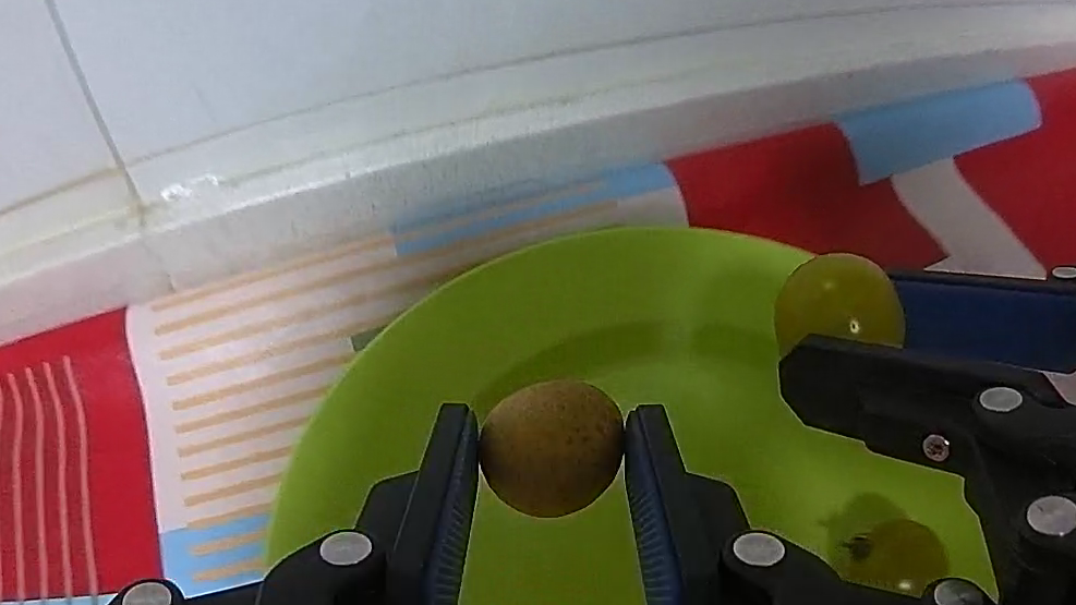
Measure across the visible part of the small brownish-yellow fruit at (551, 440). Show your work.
Real span ≈ 2.4 cm
Opposite edges: (551, 380), (551, 517)
Span in the image = 517 - 380 = 137 px
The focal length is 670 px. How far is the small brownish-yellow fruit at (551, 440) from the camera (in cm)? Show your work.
Depth = focal length × real span / span in the image = 670 × 2.4 / 137 = 11.7 cm
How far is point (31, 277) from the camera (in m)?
0.182
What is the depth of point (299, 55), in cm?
18.8
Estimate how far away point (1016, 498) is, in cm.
6.4
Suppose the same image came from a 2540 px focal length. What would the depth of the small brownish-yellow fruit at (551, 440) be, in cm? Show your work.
Depth = focal length × real span / span in the image = 2540 × 2.4 / 137 = 44.5 cm
